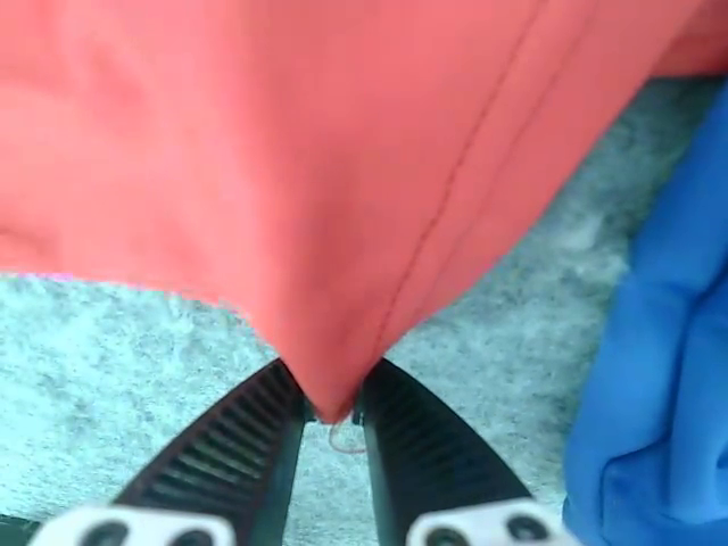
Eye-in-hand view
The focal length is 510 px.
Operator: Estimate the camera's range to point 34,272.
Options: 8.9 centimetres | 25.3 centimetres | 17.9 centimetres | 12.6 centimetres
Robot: 12.6 centimetres
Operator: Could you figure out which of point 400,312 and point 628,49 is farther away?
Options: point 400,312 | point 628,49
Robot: point 400,312
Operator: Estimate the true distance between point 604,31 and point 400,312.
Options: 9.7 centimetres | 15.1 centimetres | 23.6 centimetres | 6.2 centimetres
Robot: 6.2 centimetres
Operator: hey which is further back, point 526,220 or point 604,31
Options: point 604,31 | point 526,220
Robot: point 526,220
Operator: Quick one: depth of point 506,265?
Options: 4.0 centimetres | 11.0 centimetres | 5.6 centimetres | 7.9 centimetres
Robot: 11.0 centimetres
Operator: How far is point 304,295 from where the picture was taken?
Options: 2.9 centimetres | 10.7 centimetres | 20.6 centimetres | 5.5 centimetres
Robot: 10.7 centimetres
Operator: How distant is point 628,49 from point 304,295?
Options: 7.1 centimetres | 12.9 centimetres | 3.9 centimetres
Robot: 7.1 centimetres
